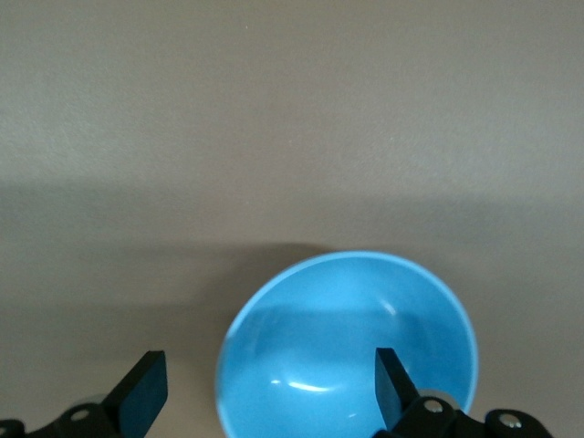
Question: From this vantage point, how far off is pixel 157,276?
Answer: 0.212 meters

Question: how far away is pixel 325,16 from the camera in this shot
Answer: 0.206 meters

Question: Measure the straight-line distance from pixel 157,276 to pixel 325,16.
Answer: 0.183 meters

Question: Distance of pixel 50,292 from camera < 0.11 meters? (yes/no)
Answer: no

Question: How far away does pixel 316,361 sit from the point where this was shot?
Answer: 0.217 meters

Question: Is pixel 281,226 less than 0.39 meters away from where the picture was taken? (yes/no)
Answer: yes

